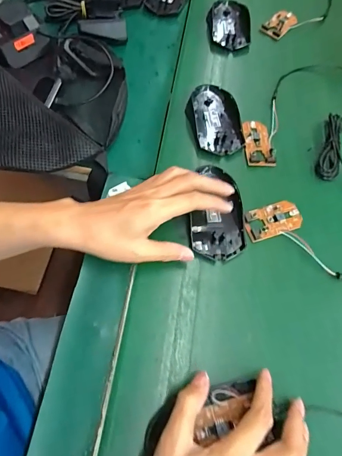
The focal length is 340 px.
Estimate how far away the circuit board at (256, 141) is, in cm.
43.3
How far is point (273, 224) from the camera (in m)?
0.379
